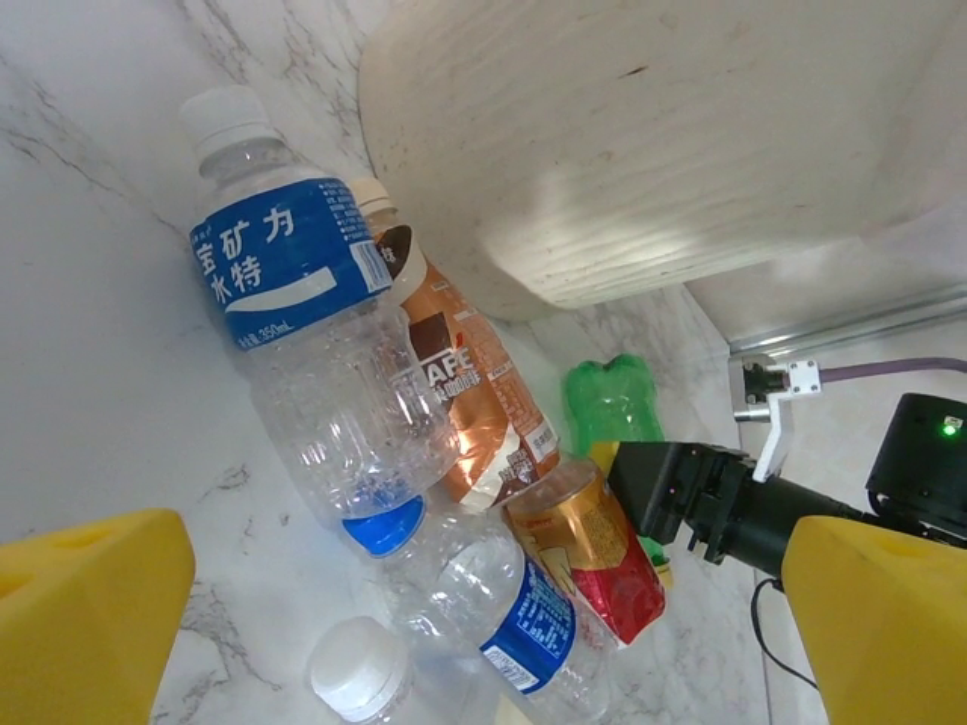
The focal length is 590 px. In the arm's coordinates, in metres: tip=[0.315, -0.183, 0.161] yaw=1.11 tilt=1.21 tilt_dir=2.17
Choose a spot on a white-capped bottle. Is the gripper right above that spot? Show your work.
White-capped bottle: pixel (287, 256)
Where the gripper would land: (97, 580)
Error right in the image ≈ 0.011 m
Error up in the image ≈ 0.100 m
Image right, in the arm's axes = (cos(yaw), sin(yaw)) = (cos(1.11), sin(1.11)) = (0.445, 0.896)
Image up, in the arm's axes = (-sin(yaw), cos(yaw)) = (-0.896, 0.445)
Move = error right * image right + error up * image up = 0.011 * (0.445, 0.896) + 0.100 * (-0.896, 0.445) = (-0.085, 0.054) m
New position = tip + move = (0.315, -0.183) + (-0.085, 0.054) = (0.230, -0.129) m
Length of the move = sqrt((-0.085)^2 + 0.054^2) = 0.101 m
Lined up (within 0.02 m)? 0.101 >= 0.02, so no
